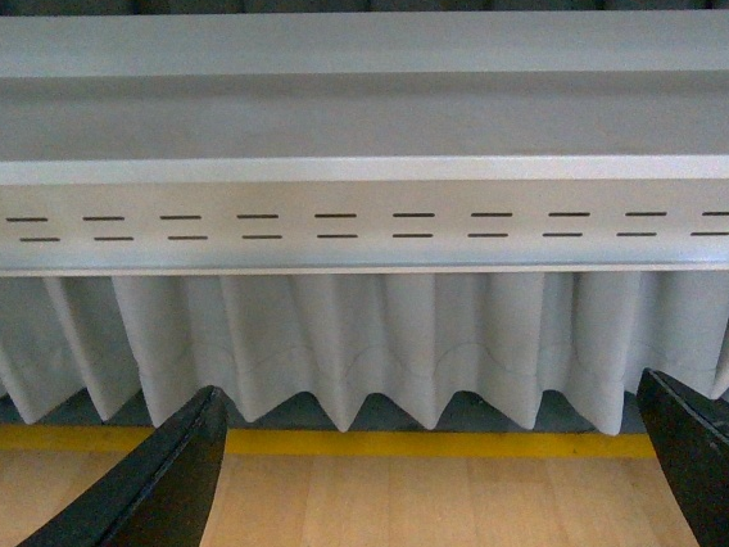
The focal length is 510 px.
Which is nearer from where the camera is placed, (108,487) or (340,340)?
(108,487)

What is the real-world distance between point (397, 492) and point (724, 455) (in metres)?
0.728

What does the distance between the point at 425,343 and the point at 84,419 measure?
0.584 m

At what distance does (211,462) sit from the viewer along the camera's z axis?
0.304 feet

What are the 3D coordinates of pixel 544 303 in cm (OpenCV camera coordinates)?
(25.9, 4.3, 73.2)

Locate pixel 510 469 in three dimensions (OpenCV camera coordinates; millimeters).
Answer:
(221, 298, 771)

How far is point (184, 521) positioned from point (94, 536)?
0.021 meters

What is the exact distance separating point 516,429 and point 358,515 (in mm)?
289

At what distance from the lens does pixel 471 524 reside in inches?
27.49

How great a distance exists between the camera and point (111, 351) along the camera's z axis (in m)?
0.793

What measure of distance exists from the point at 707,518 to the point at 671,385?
2.1cm

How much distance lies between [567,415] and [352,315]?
394 millimetres

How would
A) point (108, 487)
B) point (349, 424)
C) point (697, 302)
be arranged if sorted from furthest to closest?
1. point (349, 424)
2. point (697, 302)
3. point (108, 487)

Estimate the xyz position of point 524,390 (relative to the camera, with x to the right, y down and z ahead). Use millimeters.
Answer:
(231, 170, 734)

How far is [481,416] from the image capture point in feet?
2.749

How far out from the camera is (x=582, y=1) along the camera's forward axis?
0.589 meters

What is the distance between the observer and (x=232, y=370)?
0.790 metres

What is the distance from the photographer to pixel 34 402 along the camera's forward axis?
80.6cm

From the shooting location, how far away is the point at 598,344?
2.326 feet

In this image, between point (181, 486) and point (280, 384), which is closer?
point (181, 486)

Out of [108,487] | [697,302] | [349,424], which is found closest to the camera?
[108,487]

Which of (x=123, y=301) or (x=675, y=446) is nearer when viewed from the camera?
(x=675, y=446)

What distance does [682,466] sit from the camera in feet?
0.279
